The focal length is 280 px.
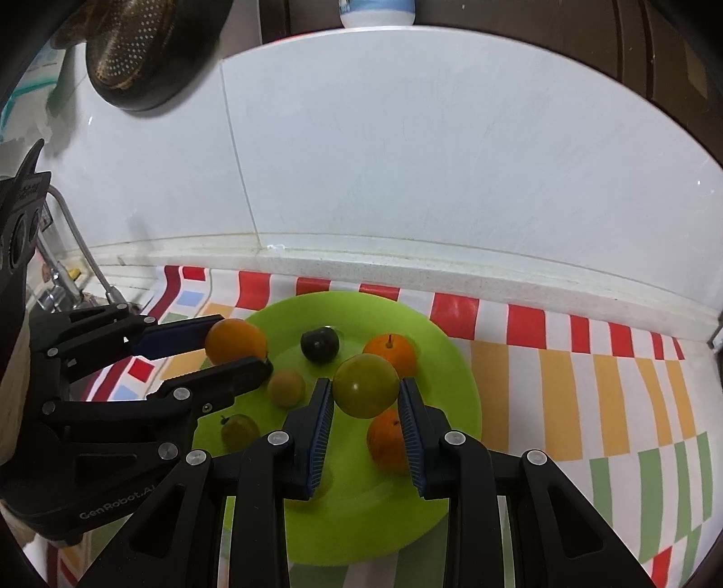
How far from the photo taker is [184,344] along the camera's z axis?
128 mm

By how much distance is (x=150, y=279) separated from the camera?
12.95 inches

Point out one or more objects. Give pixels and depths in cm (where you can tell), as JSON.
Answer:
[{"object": "tan fruit", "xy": [287, 388], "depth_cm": 18.9}, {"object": "plate", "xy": [452, 384], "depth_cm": 18.9}, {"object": "striped cloth", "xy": [587, 363], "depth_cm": 20.5}, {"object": "faucet", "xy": [77, 244]}, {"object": "white tiled wall", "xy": [407, 158], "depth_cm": 18.9}, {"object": "yellow-green round fruit", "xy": [366, 391], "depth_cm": 11.1}]

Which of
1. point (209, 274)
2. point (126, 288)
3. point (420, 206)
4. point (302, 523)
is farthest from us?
point (126, 288)

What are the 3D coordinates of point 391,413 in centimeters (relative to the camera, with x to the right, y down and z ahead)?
(1.6, 6.2, 16.0)

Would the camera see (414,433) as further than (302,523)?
No

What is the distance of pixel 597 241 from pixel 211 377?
311mm

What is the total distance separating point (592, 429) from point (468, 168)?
9.33 inches

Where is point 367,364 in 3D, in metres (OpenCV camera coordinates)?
(0.001, 0.023, 0.117)

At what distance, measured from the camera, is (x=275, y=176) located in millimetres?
218

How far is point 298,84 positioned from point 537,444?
326mm

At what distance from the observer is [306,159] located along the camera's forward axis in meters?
0.203

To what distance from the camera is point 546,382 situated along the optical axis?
0.198m

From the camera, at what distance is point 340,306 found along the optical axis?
0.813ft

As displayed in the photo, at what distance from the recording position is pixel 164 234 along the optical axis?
29.1cm

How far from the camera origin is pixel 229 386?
0.109m

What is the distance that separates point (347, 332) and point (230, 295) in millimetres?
151

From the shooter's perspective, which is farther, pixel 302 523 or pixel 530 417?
pixel 530 417
